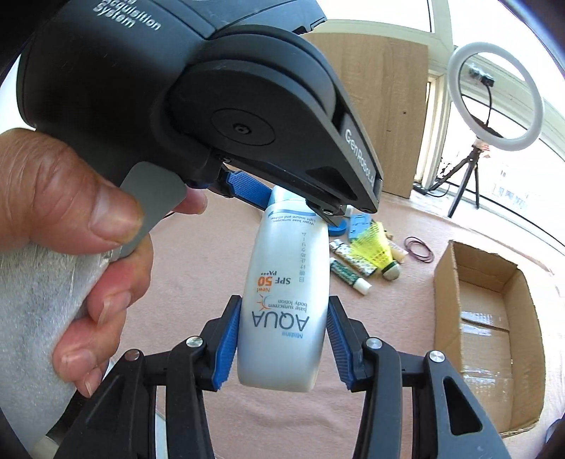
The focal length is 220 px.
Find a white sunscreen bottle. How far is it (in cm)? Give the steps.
Pixel: (287, 286)
Edge pixels: (246, 283), (328, 295)
Span in the image = √((328 - 246)² + (295 - 283)²) = 83 px
Physical span ≈ 4.4 cm
Distance from the camera = focal length · physical span / span in the image = 220 · 4.4 / 83 = 11.7 cm
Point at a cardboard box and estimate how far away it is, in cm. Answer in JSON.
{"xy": [468, 289], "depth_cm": 24.6}
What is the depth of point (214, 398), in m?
0.172
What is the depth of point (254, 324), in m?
0.099
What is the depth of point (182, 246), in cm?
35.1
